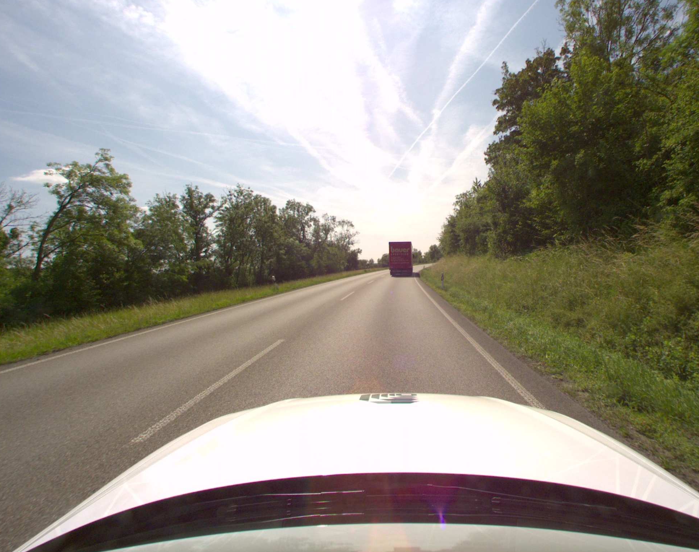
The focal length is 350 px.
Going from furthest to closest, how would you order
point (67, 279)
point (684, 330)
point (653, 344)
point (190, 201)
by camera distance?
point (190, 201)
point (67, 279)
point (653, 344)
point (684, 330)

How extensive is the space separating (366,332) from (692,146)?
8.17 metres

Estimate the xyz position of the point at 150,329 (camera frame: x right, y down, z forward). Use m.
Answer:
(-5.09, 1.34, 9.71)

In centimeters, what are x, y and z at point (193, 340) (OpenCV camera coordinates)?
(-324, 134, 786)

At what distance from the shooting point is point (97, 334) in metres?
8.85

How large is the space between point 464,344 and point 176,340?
6037mm

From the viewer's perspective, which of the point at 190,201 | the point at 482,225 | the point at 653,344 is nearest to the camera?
the point at 653,344

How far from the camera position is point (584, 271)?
8107 mm

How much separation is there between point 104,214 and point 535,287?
26.3 m

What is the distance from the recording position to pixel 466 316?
962 cm

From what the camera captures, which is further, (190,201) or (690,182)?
(190,201)

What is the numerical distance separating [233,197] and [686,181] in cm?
5347

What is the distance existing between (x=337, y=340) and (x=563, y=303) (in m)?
5.65

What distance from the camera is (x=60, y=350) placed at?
7495 millimetres

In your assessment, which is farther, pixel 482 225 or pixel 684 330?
pixel 482 225

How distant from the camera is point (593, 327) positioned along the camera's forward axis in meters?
6.57

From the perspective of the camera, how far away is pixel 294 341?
7152mm

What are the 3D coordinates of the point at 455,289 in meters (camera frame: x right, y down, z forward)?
(5.45, 0.70, 17.36)

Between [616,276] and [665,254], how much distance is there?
94cm

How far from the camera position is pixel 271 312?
11.9m

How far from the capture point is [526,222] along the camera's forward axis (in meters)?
16.5

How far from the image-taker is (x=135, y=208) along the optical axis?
2749cm

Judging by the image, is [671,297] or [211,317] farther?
[211,317]
